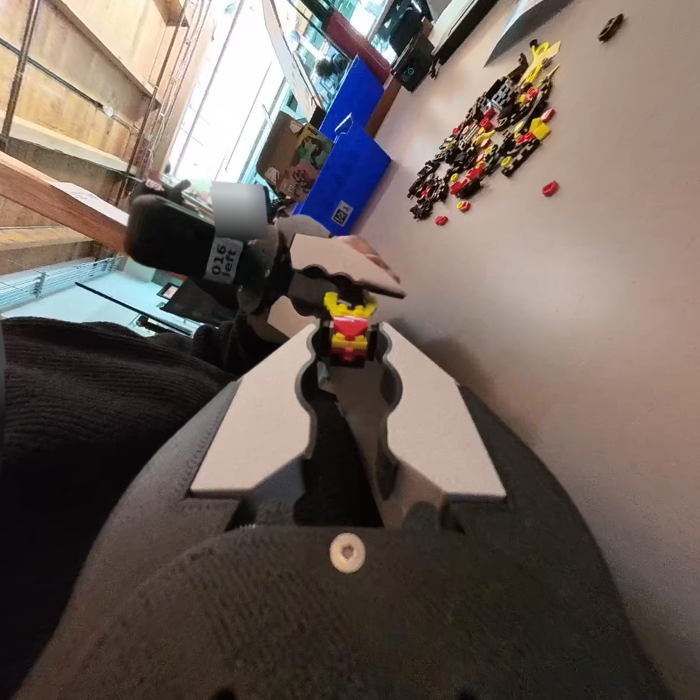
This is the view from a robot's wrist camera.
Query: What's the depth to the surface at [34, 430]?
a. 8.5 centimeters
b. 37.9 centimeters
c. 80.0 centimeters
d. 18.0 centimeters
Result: d
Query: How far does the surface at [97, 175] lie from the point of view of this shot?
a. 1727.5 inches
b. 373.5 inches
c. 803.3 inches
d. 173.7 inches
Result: d
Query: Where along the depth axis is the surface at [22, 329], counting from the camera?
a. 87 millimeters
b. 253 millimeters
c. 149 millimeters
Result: b
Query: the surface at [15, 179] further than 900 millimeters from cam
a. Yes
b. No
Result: a
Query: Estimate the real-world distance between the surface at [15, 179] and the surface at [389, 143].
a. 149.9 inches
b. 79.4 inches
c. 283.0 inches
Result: b
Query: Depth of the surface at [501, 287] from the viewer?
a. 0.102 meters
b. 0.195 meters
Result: b
